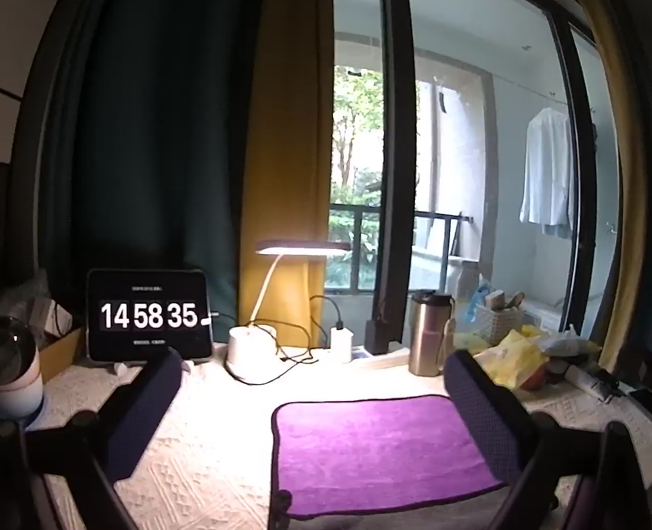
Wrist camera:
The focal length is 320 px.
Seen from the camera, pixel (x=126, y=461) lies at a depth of 6.3 centimetres.
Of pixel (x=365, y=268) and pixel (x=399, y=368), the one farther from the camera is pixel (x=365, y=268).
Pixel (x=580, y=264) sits 92.8 centimetres from the camera.
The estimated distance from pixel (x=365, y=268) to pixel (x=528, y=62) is 248.9 centimetres.
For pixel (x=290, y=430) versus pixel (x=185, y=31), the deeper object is pixel (x=185, y=31).
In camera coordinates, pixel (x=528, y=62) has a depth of 199.5 centimetres.
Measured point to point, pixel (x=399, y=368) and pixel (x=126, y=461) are 61.7 centimetres apart.
